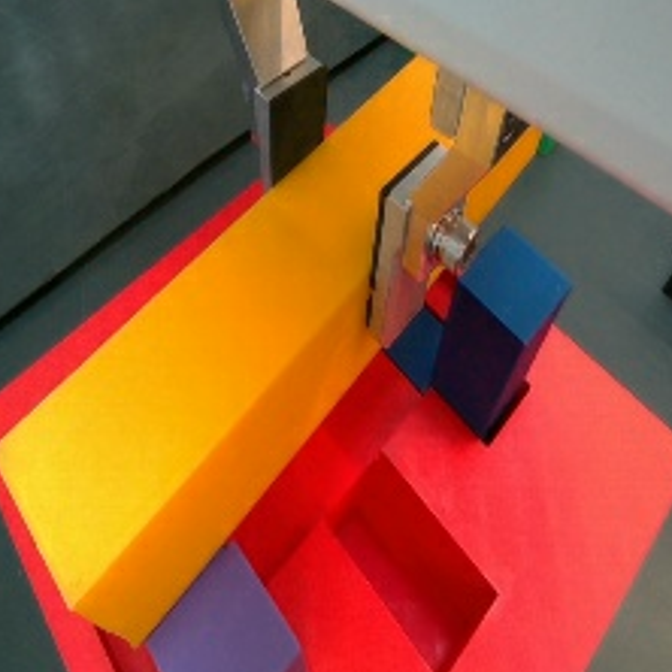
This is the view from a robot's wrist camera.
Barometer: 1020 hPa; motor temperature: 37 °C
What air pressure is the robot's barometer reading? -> 1020 hPa
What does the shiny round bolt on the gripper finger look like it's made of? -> It looks like it's made of metal.
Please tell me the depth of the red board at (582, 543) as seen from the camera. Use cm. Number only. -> 18.8
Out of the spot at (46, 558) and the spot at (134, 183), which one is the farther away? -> spot at (134, 183)
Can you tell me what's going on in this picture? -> A robot gripper has its two fingers on either side of a long yellow-orange block above a red board with cut-out slots, with blue and purple blocks nearby.
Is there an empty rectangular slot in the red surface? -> Yes, there is an empty rectangular slot in it.
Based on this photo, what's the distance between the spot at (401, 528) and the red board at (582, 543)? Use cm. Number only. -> 7.3
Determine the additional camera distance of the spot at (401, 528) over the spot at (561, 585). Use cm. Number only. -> 3.8
